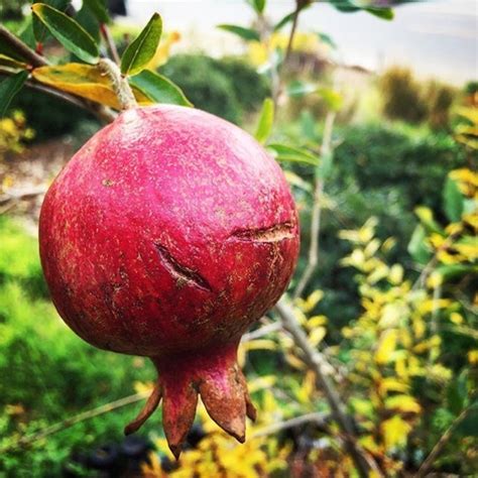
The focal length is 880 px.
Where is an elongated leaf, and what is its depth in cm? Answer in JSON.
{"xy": [84, 83], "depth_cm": 29.1}
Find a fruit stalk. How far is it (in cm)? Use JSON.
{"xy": [118, 84], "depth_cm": 26.9}
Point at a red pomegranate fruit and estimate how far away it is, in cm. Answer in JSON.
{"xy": [172, 253], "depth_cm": 23.4}
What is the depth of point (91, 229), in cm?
23.7
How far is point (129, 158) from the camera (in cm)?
23.9
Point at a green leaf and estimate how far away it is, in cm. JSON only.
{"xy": [142, 47], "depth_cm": 27.0}
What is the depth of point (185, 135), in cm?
24.3
